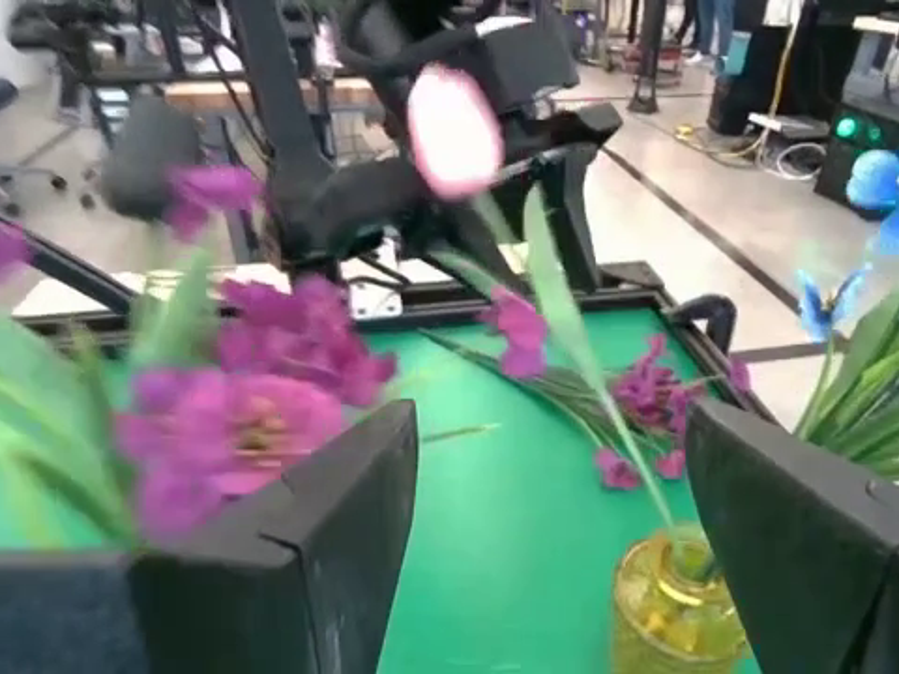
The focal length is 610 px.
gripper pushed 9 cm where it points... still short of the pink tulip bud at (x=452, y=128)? Yes
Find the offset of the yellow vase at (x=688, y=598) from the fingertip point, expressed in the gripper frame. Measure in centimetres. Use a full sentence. The TCP reaches the yellow vase at (x=688, y=598) after a tool-frame translation of 8.2 cm right, 15.8 cm down and 12.3 cm forward.
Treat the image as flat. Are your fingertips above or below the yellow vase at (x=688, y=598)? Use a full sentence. In the image, the fingertips are above the yellow vase at (x=688, y=598).
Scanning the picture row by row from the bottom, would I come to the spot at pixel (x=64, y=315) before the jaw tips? No.
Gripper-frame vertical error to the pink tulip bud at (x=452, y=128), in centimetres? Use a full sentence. In the end effector's frame, the vertical correction needed to align with the pink tulip bud at (x=452, y=128) is 4.7 cm up.
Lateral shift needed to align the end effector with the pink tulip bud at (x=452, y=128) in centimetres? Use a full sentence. For the fingers to line up with the pink tulip bud at (x=452, y=128), the hand should shift 2.5 cm left.
